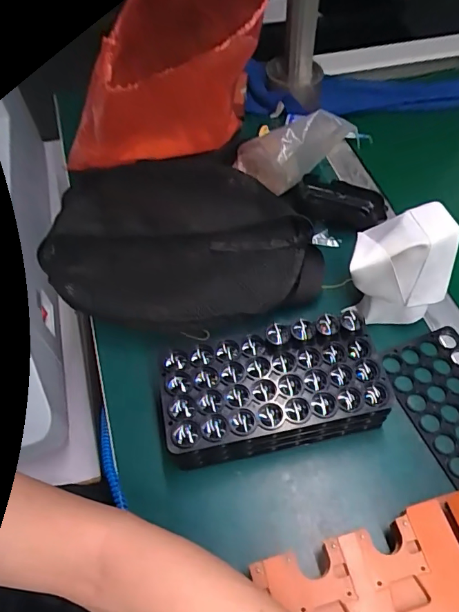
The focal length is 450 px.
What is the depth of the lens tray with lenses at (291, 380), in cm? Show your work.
Edges: (161, 418), (382, 368)
Real span ≈ 21.0 cm
Span in the image = √((382 - 161)² + (418 - 368)²) = 227 px
Depth = focal length · real span / span in the image = 450 · 21.0 / 227 = 41.6 cm
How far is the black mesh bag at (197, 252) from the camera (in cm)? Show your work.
Edges: (38, 259), (312, 230)
Real span ≈ 31.4 cm
Span in the image = √((312 - 38)² + (259 - 230)²) = 276 px
Depth = focal length · real span / span in the image = 450 · 31.4 / 276 = 51.2 cm
